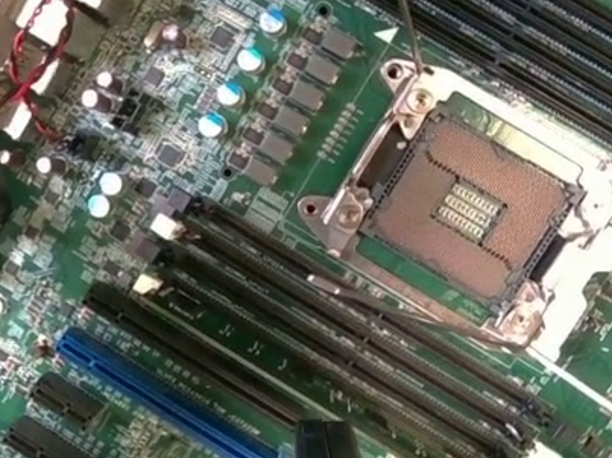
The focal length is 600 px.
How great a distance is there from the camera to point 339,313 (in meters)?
0.22

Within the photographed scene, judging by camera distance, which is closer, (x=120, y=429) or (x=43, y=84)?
(x=43, y=84)

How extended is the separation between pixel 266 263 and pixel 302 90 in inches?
2.48

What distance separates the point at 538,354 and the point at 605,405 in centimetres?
3.9

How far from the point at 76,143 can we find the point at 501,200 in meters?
0.15

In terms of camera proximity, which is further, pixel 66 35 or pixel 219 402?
pixel 219 402

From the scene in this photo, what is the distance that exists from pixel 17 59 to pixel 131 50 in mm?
39

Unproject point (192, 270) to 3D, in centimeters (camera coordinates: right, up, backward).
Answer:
(-4.1, -1.5, -21.4)

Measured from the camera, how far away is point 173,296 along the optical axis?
0.663 feet

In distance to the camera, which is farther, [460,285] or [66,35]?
[460,285]

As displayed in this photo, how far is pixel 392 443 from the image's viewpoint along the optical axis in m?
0.20

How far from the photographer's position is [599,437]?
221 mm

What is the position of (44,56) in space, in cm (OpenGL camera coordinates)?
(-8.9, 5.9, -19.6)

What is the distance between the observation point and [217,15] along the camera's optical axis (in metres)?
0.21

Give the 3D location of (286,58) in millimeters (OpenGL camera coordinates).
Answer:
(-7, 61, -211)

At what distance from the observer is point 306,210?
219mm

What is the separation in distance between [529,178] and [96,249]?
158mm

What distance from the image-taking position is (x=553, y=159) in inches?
8.38

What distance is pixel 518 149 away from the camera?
0.21 metres

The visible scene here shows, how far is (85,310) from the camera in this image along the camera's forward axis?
0.731 feet

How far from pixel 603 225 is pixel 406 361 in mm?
82
